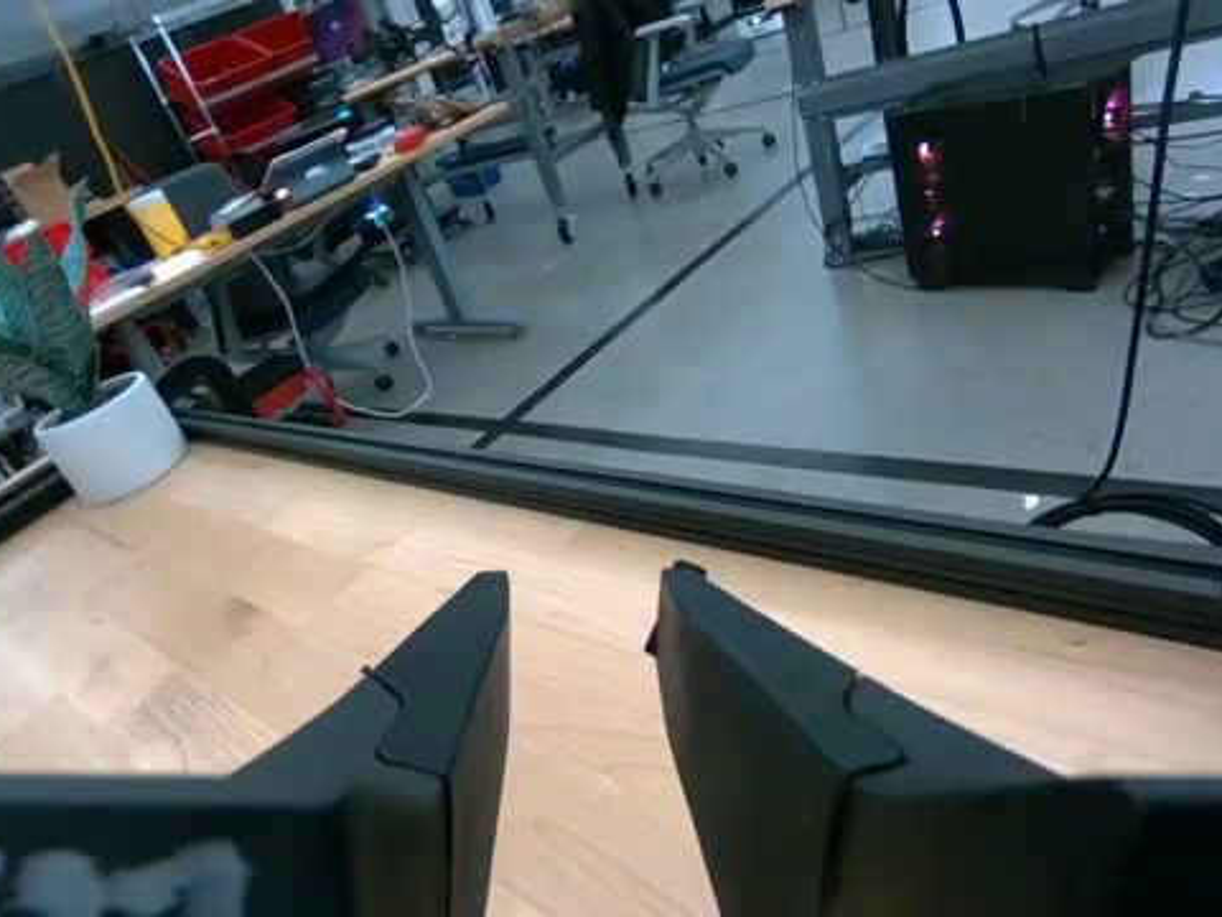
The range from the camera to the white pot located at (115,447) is 0.65 metres.
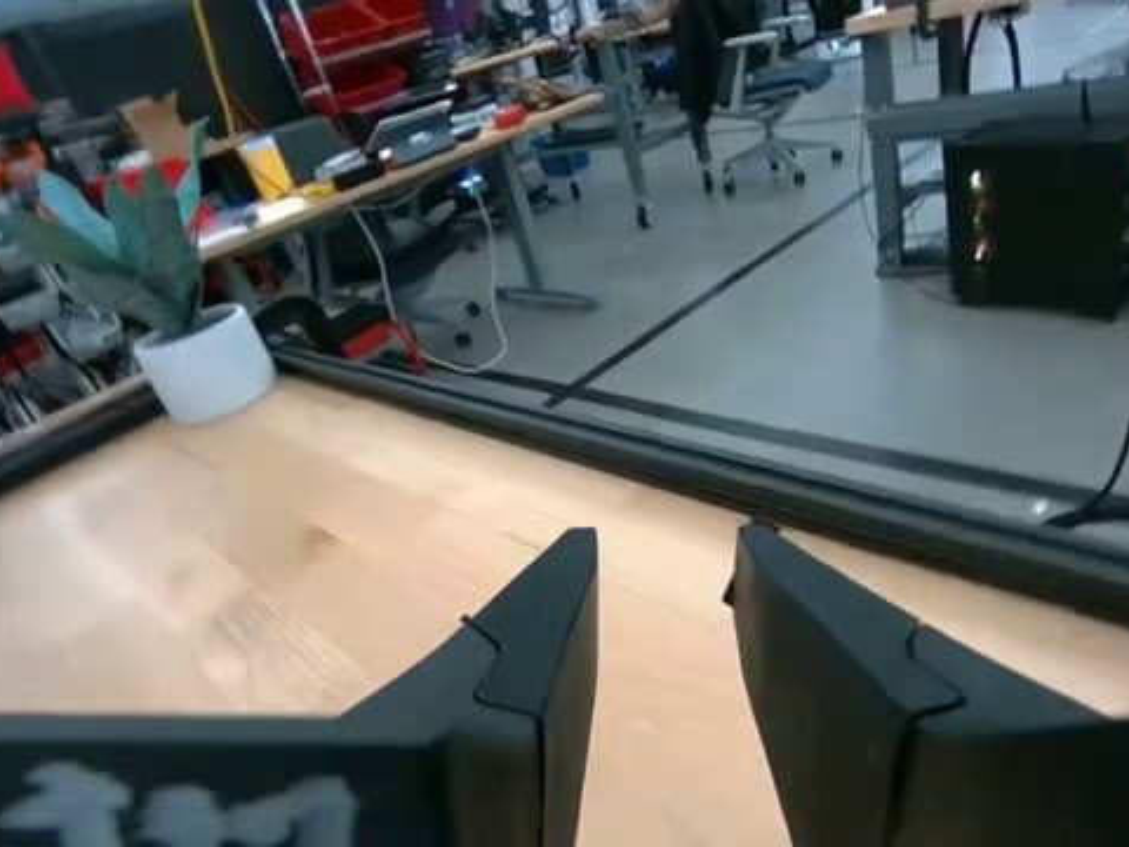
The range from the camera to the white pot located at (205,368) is 0.64 metres.
